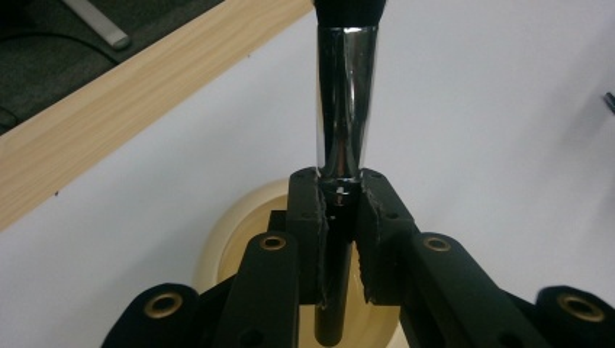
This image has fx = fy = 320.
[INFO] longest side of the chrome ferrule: 5 cm
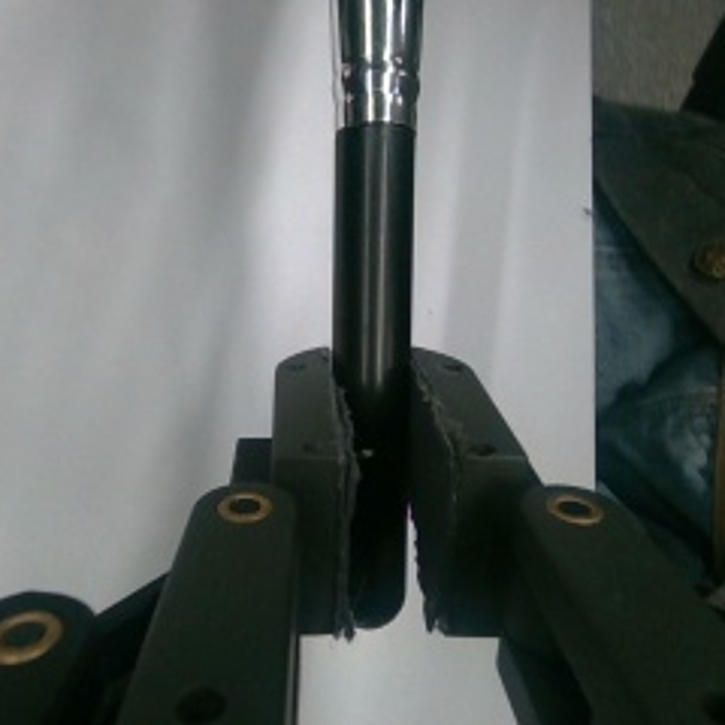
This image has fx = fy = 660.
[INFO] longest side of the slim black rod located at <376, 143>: 7 cm
